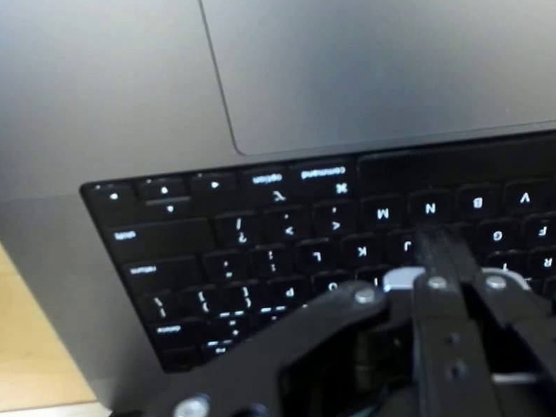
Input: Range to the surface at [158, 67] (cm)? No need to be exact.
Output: I'd say 17 cm.
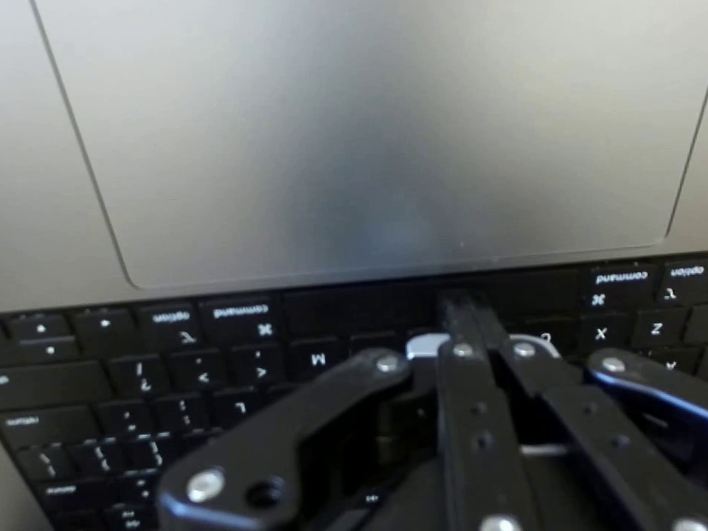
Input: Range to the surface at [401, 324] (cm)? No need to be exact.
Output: I'd say 17 cm.
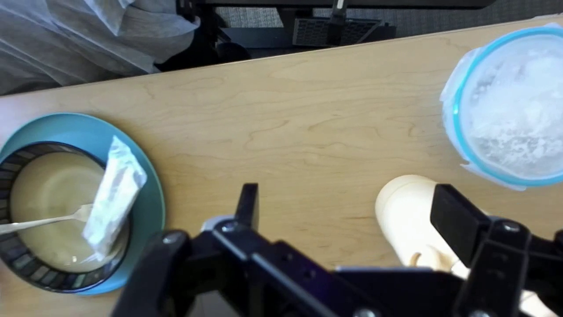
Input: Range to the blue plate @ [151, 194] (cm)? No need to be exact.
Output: I'd say 46 cm.
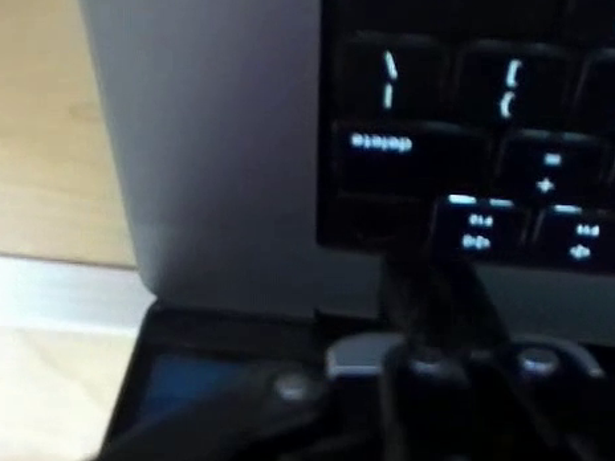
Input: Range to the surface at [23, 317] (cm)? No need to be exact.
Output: I'd say 23 cm.
